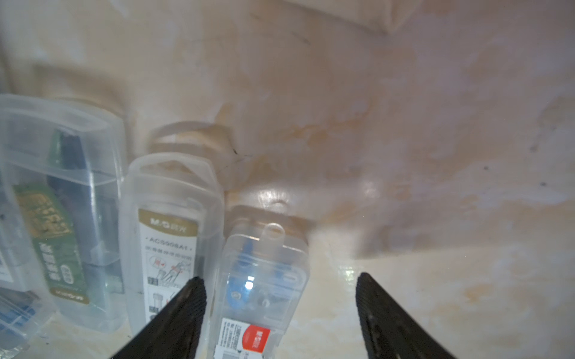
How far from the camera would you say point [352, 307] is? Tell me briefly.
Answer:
The z-distance from the camera to point [352, 307] is 0.119 m.
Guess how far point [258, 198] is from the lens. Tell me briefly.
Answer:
Relative to the camera, point [258, 198] sits at a depth of 0.095 m.
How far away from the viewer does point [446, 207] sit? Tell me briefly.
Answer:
In this image, the depth of point [446, 207] is roughly 0.087 m.
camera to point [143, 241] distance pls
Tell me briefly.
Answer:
The z-distance from the camera to point [143, 241] is 0.090 m.
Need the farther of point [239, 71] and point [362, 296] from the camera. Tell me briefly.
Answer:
Between point [239, 71] and point [362, 296], the object deeper in the scene is point [362, 296].
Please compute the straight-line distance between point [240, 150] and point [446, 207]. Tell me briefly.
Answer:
Going straight from point [240, 150] to point [446, 207] covers 0.092 m.
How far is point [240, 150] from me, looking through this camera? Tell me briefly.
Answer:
Looking through the camera, point [240, 150] is about 0.085 m away.
